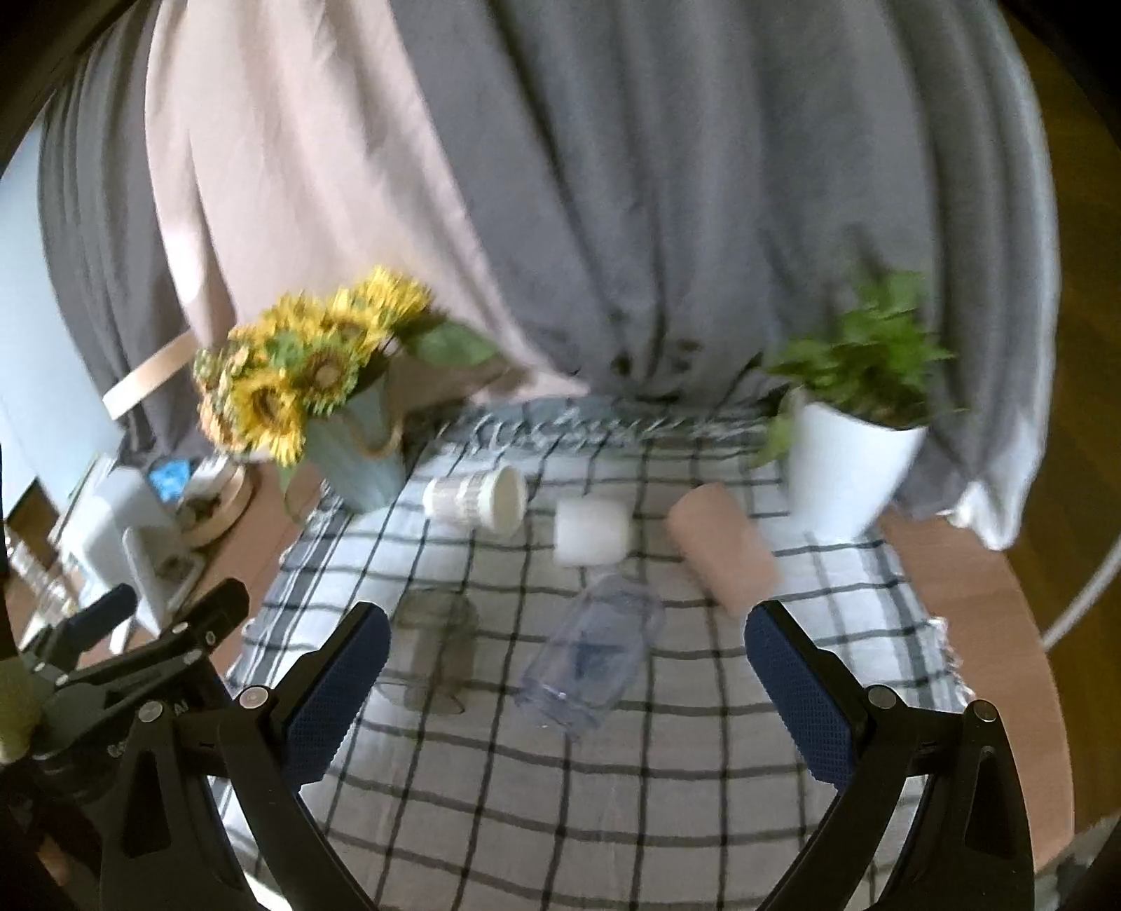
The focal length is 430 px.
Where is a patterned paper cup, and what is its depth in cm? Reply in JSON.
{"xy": [476, 499], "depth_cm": 44.1}
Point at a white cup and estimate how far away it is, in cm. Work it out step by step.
Pixel: (592, 530)
Opposite edges: (553, 531), (633, 531)
Apparent size = 633 - 553 = 80 px
True size ≈ 7.4 cm
Depth = focal length × true size / apparent size = 430 × 7.4 / 80 = 39.8 cm
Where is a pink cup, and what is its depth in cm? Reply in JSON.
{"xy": [721, 549], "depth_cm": 35.1}
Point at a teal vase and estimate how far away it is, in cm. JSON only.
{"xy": [359, 447], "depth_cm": 44.7}
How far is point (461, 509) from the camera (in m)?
0.446
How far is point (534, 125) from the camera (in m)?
0.338
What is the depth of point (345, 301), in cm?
38.7
